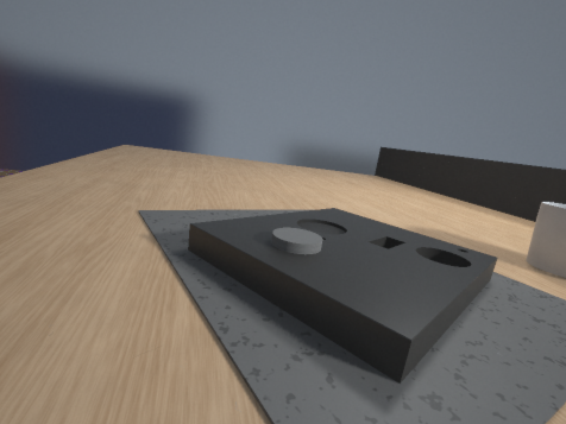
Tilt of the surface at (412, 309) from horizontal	0°
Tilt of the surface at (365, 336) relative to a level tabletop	90°
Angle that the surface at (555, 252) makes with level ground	86°
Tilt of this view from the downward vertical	77°
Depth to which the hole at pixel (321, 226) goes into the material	4 mm
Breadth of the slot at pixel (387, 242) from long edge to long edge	20 mm
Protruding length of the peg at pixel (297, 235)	8 mm
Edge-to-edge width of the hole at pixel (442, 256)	46 mm
